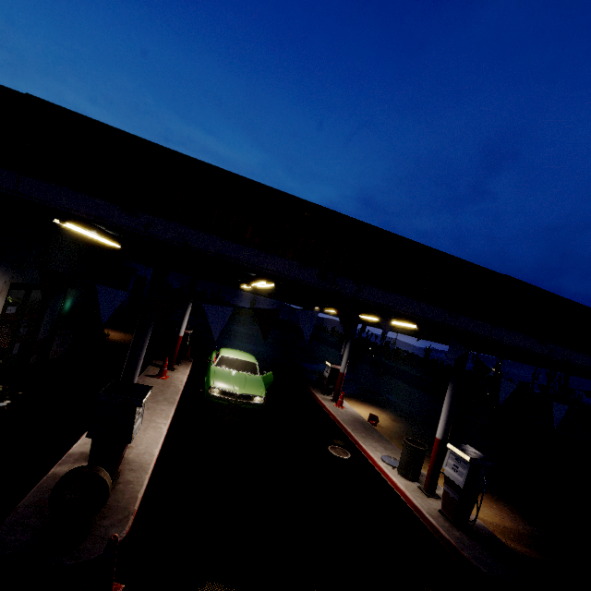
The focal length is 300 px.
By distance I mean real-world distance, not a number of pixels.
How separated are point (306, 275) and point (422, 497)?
719 centimetres

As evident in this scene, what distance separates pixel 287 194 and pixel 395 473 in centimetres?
826

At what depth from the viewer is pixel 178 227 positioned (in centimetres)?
272

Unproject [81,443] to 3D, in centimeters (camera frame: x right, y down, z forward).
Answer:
(-407, 283, 563)

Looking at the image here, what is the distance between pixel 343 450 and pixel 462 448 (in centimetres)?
357

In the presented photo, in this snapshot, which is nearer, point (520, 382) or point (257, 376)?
point (520, 382)

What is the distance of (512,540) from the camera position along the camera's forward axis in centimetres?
671

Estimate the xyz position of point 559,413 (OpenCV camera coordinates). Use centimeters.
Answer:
(382, 170, 428)

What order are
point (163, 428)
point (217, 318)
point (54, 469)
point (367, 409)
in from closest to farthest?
1. point (217, 318)
2. point (54, 469)
3. point (163, 428)
4. point (367, 409)

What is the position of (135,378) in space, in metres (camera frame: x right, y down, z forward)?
(-3.01, 1.55, 5.56)

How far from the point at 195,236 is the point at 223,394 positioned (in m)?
7.52

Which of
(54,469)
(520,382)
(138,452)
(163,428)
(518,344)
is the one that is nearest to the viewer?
(518,344)

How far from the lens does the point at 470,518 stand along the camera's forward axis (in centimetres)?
679

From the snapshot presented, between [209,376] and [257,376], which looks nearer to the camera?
[209,376]

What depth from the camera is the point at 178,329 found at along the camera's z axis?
11.6m

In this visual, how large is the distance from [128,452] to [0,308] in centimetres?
487

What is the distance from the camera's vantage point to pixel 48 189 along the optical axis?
2.46 meters

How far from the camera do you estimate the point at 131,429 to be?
4.61m

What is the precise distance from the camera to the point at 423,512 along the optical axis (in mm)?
6547

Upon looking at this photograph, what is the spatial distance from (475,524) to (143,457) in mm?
7267

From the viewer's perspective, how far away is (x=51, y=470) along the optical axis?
4758 mm

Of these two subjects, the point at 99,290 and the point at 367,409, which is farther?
the point at 367,409

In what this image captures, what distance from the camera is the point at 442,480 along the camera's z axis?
8.84 meters
